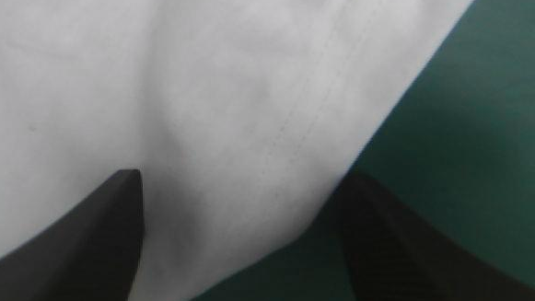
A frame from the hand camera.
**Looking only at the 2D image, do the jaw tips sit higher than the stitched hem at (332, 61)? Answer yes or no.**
no

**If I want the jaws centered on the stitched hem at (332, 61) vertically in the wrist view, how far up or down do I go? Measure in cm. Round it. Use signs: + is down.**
-4

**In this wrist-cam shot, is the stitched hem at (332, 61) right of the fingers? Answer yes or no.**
yes

